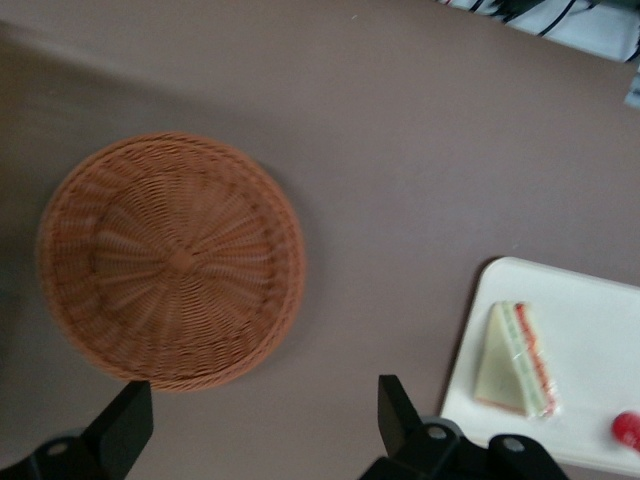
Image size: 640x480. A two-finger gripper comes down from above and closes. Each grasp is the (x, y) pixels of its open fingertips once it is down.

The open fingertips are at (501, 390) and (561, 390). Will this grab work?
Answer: Yes

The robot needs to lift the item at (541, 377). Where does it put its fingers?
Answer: [[510, 380], [554, 381]]

